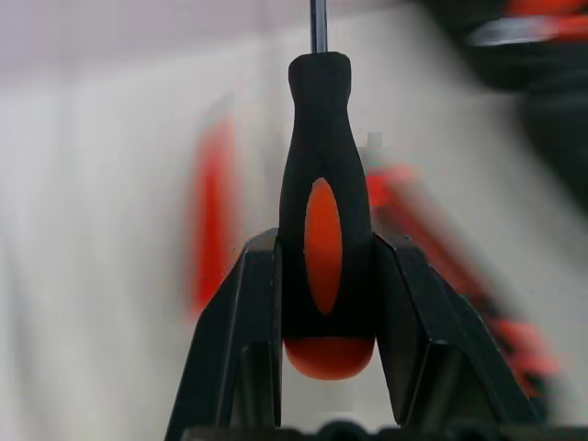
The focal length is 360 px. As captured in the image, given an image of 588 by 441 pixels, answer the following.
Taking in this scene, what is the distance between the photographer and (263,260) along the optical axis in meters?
0.072

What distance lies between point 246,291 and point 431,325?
0.032 m

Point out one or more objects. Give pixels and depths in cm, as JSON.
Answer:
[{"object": "orange-and-black screwdriver", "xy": [323, 230], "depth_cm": 7.8}]

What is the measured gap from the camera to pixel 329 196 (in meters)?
0.079

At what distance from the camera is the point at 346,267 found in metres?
0.077

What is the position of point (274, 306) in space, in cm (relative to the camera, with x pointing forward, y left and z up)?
(6.3, 0.3, -1.5)

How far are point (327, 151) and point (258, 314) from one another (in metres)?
0.041

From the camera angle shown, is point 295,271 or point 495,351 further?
point 295,271

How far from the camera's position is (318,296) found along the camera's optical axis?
0.077m

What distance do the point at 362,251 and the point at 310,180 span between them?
0.019 metres

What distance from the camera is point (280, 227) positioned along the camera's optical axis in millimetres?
83

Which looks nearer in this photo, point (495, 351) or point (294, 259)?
point (495, 351)

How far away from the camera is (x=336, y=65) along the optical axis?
0.303 feet

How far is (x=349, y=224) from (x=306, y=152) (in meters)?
0.020

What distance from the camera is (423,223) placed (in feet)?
0.545

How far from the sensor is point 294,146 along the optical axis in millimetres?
88

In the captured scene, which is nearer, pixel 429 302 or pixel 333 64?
pixel 429 302

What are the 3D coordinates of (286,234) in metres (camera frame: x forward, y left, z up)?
(0.081, 0.002, -0.003)
